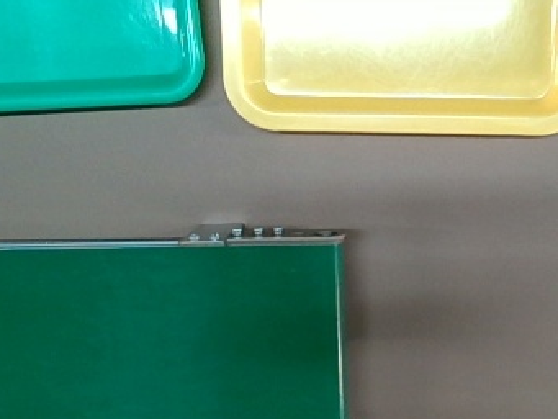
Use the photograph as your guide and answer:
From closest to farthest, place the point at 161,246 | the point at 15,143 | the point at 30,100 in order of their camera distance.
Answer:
the point at 161,246
the point at 30,100
the point at 15,143

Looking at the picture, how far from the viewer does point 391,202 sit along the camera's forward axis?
0.494 meters

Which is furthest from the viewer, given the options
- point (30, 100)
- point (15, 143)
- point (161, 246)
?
point (15, 143)

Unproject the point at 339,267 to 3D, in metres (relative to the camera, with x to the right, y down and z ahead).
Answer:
(0.043, 0.041, 0.446)

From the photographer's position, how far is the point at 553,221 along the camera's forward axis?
0.474m

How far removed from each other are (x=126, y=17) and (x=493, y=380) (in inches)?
15.98

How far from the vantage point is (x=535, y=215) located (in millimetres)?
475

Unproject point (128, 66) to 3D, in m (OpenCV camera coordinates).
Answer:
(-0.111, -0.107, 0.509)

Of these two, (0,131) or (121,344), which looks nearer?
(121,344)

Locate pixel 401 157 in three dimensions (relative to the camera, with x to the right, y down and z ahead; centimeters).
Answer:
(9.5, -4.0, 48.7)

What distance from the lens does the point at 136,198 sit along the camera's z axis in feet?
1.737

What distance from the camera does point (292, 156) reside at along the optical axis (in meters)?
0.502

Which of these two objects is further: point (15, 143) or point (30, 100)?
point (15, 143)

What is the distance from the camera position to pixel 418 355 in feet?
1.679

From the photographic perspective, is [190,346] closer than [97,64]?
Yes

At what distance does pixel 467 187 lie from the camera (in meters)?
0.482

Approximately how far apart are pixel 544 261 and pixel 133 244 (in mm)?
312

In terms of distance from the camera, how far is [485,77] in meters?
0.465

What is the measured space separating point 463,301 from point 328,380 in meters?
0.130

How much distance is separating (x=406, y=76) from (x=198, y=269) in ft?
0.684

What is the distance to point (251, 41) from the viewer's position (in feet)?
1.571

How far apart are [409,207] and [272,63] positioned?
151 millimetres

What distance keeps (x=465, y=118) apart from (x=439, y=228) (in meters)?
0.091
